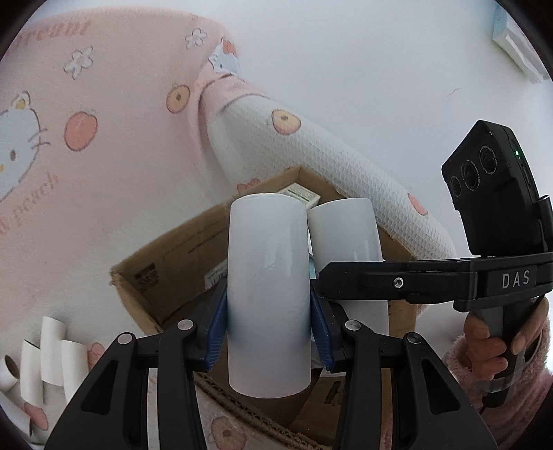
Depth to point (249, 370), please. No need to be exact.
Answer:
About 8 cm.
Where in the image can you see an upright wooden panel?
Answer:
I can't find the upright wooden panel in this picture.
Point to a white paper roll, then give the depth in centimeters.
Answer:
(268, 277), 9 cm
